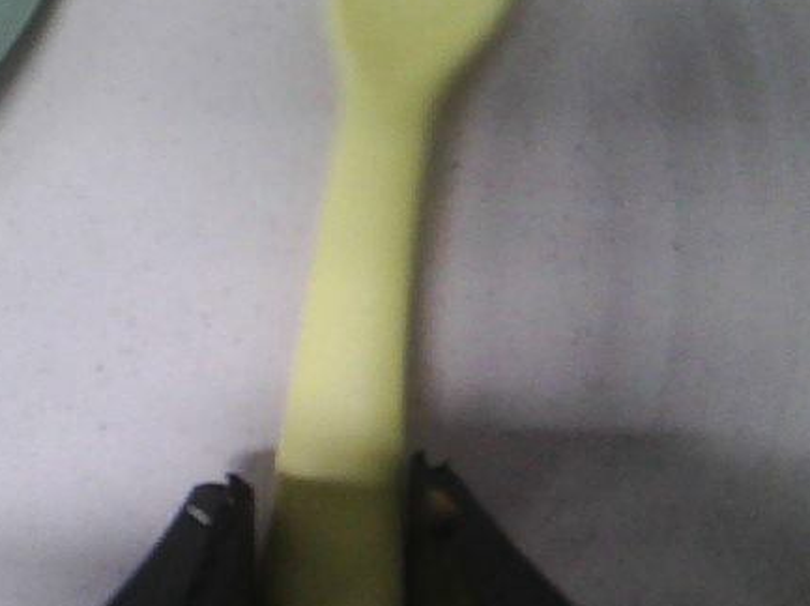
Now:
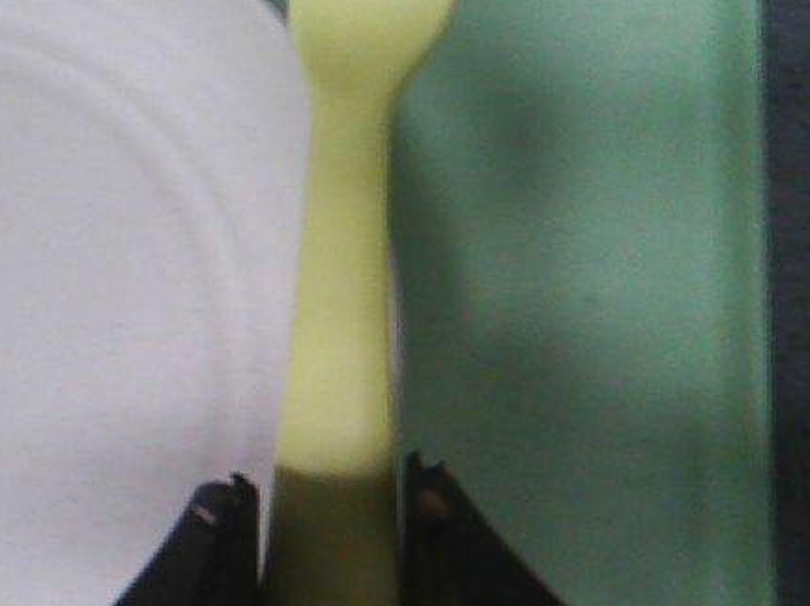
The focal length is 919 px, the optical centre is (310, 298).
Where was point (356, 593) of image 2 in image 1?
moved
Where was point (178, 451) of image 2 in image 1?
[537, 357]
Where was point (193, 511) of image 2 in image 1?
on the gripper
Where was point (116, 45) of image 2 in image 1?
out of view
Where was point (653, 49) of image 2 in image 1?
out of view
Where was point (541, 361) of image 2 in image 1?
out of view
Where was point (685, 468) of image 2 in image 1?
out of view
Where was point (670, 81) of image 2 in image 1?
out of view
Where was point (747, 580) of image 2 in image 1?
out of view
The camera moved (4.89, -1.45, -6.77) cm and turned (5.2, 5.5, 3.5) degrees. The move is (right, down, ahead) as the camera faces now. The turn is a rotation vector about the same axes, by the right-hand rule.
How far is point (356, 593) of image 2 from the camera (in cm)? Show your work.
Match in image 1: it moved, so can't triangulate
Depth ~ 10.6 cm
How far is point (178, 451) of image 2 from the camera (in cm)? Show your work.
Match in image 1: (537, 357)
Lens distortion: small
Corrected for the turn = (537, 357) rotated by (-5.2, -5.5, -3.5) degrees = (453, 428)
Disparity in x = 453 - 178 = 275 px
Pixels from centre = 453 - 310 = 143 px
Depth = (focal length * move right - pixels from centre * move ahead) / disparity = (919 * 4.89 - 143 * (-6.77)) / 275 = (4493.91 - (-968.11)) / 275 = 5462.02 / 275 = 19.9 cm
